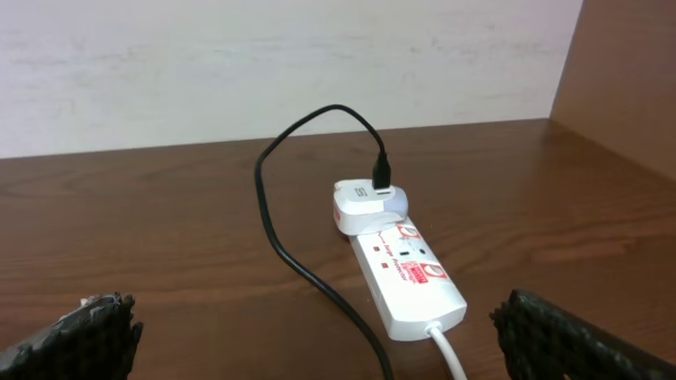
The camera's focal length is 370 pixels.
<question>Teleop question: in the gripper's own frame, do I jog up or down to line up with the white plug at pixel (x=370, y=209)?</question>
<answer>down</answer>
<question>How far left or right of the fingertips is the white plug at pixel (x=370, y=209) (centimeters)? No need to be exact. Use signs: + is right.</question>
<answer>5</answer>
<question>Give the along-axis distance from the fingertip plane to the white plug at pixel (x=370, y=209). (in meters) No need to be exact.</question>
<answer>0.23</answer>
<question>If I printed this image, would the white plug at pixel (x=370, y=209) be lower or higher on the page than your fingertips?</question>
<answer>higher</answer>
